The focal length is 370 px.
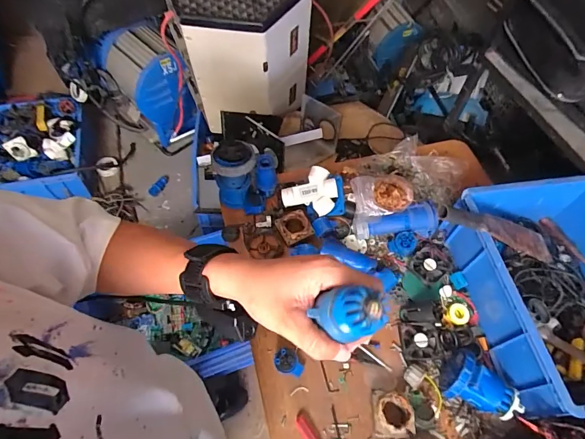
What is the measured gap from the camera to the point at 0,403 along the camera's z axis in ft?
0.753

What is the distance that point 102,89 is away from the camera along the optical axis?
1.734 metres

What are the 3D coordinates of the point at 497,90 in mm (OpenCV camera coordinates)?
(983, -619, 1797)

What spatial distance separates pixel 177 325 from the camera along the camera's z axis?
1.422 metres

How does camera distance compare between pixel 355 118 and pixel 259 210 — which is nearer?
pixel 259 210

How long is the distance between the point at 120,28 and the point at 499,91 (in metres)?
1.740

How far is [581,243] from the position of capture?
3.195 feet

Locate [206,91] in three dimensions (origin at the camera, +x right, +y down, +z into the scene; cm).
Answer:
(-33.6, -49.8, 145.8)

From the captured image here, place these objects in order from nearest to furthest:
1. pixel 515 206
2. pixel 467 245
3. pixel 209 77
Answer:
pixel 515 206, pixel 467 245, pixel 209 77

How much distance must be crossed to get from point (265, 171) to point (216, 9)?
591 mm

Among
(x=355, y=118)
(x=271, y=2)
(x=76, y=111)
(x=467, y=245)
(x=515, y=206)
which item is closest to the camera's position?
(x=515, y=206)

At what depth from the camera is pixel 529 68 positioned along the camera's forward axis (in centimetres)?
105.7

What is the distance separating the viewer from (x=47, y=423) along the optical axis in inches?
10.03

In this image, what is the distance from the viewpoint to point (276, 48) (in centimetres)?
129.7

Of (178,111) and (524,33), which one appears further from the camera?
(178,111)

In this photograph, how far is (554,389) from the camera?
0.672m

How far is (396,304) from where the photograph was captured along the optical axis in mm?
916

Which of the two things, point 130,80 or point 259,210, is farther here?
point 130,80

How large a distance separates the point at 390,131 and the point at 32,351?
1.519 m

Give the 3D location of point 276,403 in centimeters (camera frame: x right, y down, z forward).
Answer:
(-3.5, 39.6, 80.5)

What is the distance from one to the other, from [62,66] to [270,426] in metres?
1.603

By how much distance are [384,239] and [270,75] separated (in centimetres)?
76.5

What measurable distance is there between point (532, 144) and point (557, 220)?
95.9 centimetres
